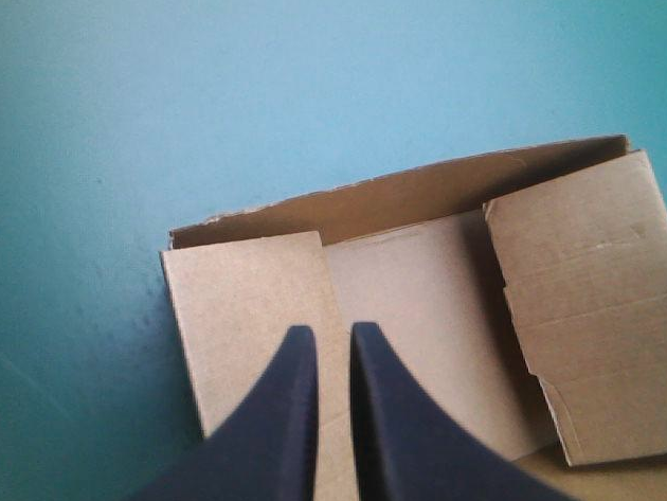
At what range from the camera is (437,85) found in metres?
0.42

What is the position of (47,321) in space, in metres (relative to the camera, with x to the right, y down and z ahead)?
(-0.167, 0.041, 0.310)

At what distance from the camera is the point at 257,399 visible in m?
0.09

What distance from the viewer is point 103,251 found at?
0.33 metres

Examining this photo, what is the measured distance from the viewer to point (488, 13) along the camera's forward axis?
45.2cm

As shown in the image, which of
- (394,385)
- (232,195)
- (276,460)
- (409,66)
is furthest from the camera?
(409,66)

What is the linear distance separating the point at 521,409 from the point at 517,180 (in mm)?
166

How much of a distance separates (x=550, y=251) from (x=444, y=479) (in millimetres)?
287

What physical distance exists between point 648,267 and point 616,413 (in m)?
0.09

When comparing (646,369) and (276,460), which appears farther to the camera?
(646,369)

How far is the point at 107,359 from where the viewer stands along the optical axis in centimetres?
31.5

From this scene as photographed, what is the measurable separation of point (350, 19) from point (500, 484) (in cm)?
40.5

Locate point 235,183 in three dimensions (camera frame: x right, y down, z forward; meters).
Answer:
(-0.067, -0.046, 0.357)

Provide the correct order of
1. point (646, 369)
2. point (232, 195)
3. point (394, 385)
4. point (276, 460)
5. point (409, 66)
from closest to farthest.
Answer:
1. point (276, 460)
2. point (394, 385)
3. point (646, 369)
4. point (232, 195)
5. point (409, 66)

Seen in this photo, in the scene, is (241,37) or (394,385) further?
(241,37)

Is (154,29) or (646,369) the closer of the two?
(646,369)

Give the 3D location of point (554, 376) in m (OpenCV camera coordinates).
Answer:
(0.136, 0.078, 0.332)

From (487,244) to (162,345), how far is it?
0.24 m

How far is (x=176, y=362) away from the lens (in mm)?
326

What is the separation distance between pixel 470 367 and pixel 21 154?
0.33 metres

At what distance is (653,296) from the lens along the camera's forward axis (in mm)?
292

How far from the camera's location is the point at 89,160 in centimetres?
33.2

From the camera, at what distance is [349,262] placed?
368 mm
